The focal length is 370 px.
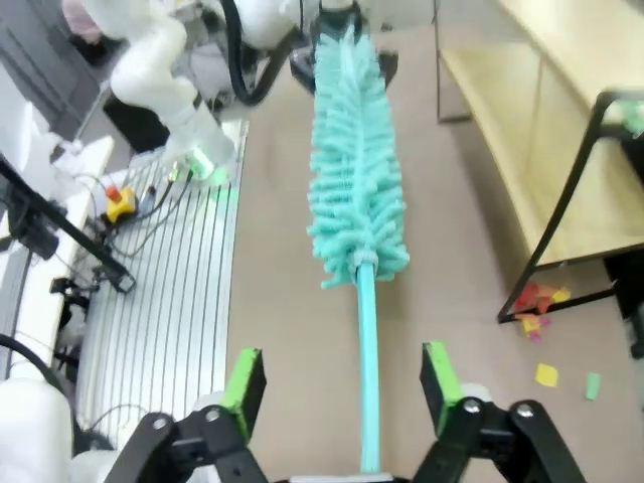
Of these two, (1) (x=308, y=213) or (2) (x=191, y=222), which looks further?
(2) (x=191, y=222)

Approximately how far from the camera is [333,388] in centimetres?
46.5

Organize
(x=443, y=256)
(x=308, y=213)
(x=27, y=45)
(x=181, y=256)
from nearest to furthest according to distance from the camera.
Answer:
1. (x=443, y=256)
2. (x=308, y=213)
3. (x=181, y=256)
4. (x=27, y=45)

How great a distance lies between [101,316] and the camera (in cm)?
84.5

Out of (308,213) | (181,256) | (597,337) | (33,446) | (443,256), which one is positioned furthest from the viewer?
(181,256)

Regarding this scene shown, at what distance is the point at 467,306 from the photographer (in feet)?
1.491

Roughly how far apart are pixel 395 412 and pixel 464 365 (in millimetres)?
104

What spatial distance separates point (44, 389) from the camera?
323 millimetres

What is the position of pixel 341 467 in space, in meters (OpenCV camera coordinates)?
(0.039, 0.272, 0.408)

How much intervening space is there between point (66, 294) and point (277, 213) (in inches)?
24.05

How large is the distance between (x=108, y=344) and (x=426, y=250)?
759 millimetres

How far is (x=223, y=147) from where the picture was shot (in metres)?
0.940

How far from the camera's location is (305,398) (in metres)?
0.471

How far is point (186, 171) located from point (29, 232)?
0.527 m

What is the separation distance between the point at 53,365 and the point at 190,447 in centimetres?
93.0

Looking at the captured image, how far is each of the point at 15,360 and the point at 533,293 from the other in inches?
44.64

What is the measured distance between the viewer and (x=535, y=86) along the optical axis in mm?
388

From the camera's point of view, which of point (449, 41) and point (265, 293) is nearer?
point (265, 293)

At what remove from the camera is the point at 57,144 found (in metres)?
1.021

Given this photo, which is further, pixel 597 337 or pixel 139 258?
pixel 139 258

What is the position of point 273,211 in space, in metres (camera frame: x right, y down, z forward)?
(-0.068, -0.072, 0.657)

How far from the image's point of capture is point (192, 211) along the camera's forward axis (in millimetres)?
922

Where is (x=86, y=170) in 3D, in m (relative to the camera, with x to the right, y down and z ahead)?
(-0.755, -0.272, 1.057)
